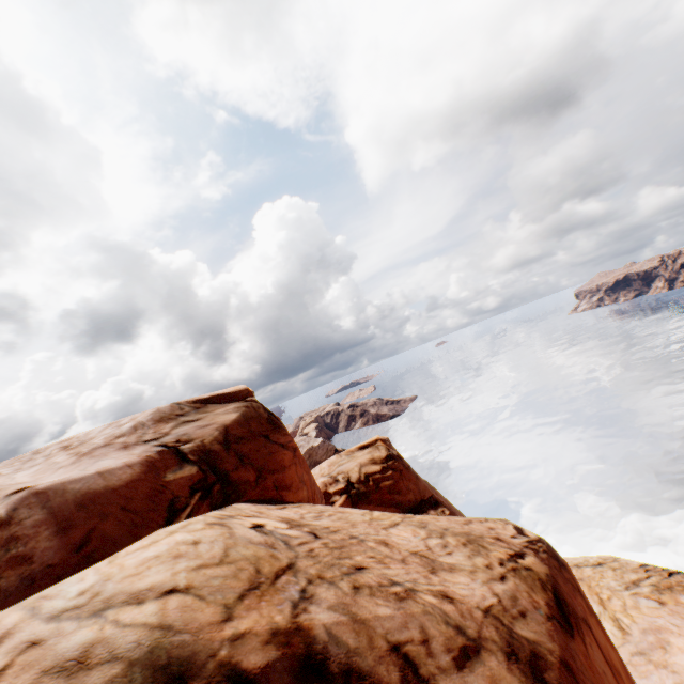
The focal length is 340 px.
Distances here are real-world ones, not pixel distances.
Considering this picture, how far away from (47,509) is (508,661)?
26.0 ft

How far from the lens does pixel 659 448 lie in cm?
4622

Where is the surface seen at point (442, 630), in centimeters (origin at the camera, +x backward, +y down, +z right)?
(-430, 362, 127)

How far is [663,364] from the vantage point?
7319 cm

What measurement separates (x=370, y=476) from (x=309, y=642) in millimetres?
24270

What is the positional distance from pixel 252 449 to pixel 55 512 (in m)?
5.36

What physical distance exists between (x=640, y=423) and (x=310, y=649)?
70.3 metres

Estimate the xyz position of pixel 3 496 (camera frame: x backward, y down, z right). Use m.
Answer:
(-6.34, 2.86, -6.27)

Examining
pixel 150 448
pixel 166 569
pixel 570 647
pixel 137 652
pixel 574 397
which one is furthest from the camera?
pixel 574 397

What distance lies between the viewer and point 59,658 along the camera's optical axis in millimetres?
2848

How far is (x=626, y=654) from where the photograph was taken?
10672 mm

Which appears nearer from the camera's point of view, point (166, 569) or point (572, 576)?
point (166, 569)

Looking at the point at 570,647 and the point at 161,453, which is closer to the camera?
the point at 570,647

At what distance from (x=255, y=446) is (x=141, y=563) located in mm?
7092

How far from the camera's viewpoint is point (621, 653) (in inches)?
424

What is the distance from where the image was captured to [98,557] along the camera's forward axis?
6.09 meters

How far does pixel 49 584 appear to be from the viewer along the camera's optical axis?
537 cm

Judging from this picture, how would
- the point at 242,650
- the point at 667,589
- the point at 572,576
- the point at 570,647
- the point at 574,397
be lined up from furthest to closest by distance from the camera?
the point at 574,397
the point at 667,589
the point at 572,576
the point at 570,647
the point at 242,650

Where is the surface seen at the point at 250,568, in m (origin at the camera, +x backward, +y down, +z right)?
(-4.73, 3.13, -1.26)

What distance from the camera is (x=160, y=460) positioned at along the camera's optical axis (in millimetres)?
8820

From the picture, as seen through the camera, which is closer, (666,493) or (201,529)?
(201,529)

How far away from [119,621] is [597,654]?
24.7 ft

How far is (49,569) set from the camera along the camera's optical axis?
5559 millimetres
